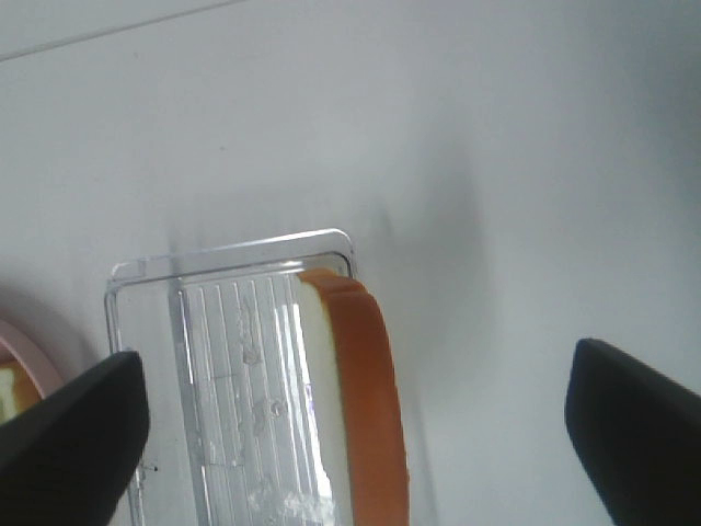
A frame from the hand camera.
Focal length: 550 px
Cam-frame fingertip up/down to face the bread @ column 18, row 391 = down
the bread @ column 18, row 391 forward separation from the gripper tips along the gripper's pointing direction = 17.6cm
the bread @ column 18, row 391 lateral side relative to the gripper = left
